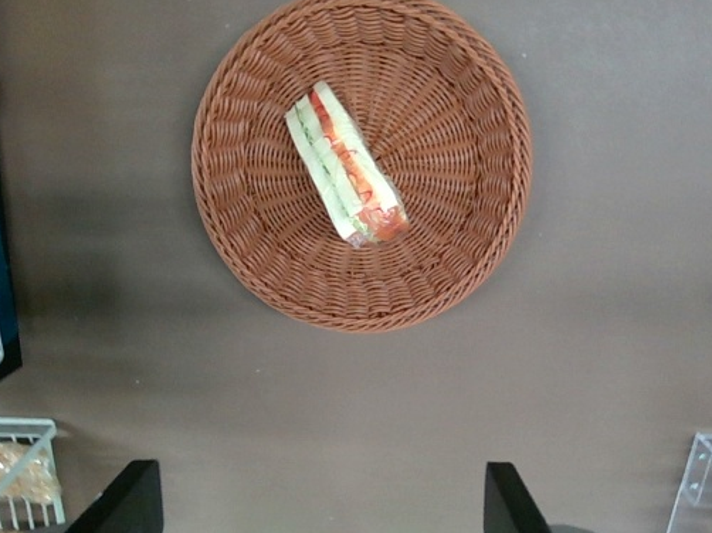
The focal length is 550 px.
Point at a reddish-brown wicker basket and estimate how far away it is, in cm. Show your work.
Location: (464, 251)
Edge pixels: (192, 159), (531, 159)
Size in the image = 531 - 192 = 339 px
Real size ≈ 29.1 cm
Depth = focal length × real size / size in the image = 550 × 29.1 / 339 = 47.2 cm
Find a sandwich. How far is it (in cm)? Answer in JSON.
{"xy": [346, 163], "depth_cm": 43.5}
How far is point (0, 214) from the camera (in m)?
0.53
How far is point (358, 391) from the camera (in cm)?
60.7
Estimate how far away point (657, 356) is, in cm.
58.9
